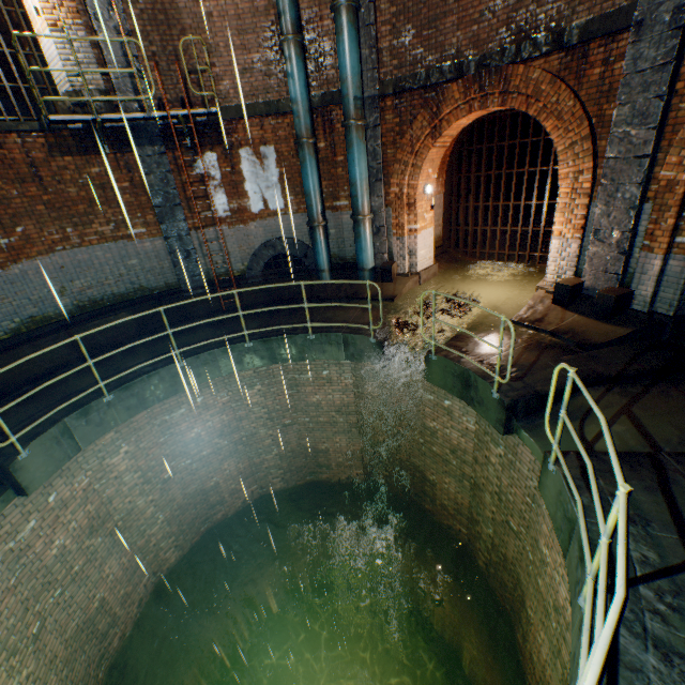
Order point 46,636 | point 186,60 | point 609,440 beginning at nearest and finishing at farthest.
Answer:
1. point 609,440
2. point 46,636
3. point 186,60

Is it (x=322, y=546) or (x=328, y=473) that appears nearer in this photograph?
(x=328, y=473)

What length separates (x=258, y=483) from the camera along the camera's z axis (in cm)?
987

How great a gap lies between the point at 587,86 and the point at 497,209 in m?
9.45

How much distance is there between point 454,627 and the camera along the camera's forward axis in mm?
10109

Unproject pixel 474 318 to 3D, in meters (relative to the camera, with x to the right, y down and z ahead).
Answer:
(3.08, -0.56, 7.98)

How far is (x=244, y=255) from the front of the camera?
10242mm

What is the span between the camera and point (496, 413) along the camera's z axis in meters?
5.29

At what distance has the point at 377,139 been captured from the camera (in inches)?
334

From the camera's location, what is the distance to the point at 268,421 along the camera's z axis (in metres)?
9.08

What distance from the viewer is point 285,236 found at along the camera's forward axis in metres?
10.2

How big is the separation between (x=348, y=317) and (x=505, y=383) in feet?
13.3

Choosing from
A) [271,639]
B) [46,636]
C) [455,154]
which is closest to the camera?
[46,636]

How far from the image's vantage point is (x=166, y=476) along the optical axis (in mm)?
7965

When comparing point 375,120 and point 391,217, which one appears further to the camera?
point 391,217

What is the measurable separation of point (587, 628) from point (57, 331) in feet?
35.0

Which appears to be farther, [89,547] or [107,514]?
[107,514]

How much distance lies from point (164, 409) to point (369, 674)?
10.9 m

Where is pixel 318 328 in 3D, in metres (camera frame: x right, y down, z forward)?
(-0.56, -0.34, 7.98)

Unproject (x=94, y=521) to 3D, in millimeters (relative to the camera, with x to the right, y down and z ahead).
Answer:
(-4781, 3460, 6609)

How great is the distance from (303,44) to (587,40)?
19.4ft

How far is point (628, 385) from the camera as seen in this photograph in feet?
17.2

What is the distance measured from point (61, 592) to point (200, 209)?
28.8 feet
